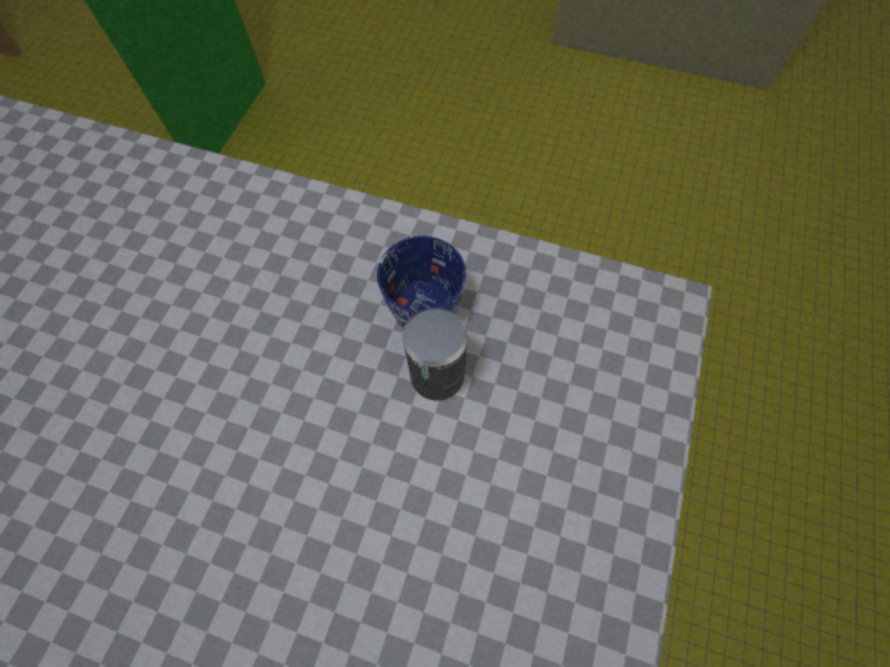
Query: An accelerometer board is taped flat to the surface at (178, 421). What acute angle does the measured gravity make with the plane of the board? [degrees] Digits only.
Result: 90
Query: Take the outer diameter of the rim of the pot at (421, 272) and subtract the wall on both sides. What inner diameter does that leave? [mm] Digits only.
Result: 97
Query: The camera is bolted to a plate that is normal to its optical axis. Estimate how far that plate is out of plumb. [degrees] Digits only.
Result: 65
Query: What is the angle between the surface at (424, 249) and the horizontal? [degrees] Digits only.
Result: 84
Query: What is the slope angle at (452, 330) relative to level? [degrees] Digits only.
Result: 0
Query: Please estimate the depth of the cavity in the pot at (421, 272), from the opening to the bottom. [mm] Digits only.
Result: 83
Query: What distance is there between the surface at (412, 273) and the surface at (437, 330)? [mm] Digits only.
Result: 165
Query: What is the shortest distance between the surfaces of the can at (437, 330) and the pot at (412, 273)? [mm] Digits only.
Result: 12
